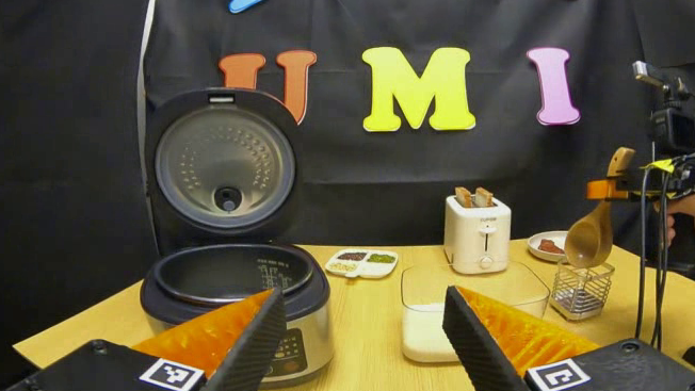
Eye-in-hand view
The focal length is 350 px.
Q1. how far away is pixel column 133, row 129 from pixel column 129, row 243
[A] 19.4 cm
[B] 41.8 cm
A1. B

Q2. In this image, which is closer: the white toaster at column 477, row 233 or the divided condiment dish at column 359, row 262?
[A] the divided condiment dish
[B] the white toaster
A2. B

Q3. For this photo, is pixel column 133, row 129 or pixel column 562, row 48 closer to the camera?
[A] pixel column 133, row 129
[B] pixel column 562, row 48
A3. B

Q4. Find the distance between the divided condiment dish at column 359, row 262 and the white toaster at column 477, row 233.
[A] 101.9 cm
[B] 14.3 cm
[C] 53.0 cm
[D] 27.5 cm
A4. D

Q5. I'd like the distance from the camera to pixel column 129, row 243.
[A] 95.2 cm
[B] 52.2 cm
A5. A

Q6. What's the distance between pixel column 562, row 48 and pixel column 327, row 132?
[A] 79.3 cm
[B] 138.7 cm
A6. A

